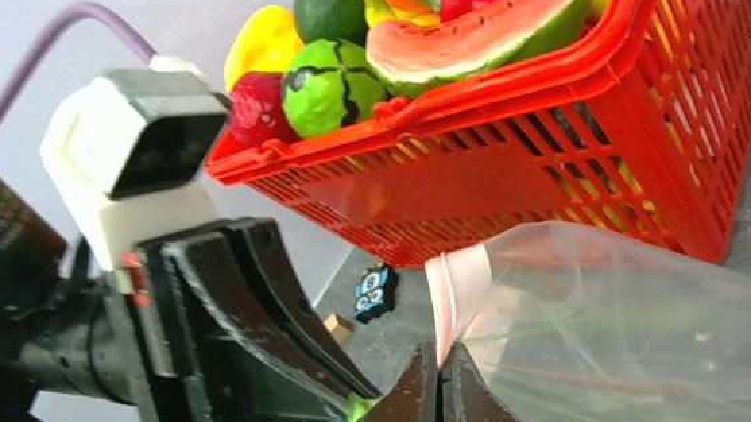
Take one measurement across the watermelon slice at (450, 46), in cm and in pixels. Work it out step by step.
Actual size ≈ 13.0 cm
Endpoints: (372, 65), (587, 15)
Size in the image = √((587 − 372)² + (65 − 15)²) = 221 px
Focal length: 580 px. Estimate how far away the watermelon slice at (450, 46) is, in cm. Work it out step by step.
Distance = focal length × actual size / size in the image = 580 × 13.0 / 221 = 34.1 cm
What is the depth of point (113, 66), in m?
0.647
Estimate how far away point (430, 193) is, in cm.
45.4
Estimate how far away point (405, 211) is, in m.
0.502
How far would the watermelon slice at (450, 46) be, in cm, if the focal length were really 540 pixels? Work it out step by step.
Distance = focal length × actual size / size in the image = 540 × 13.0 / 221 = 31.8 cm
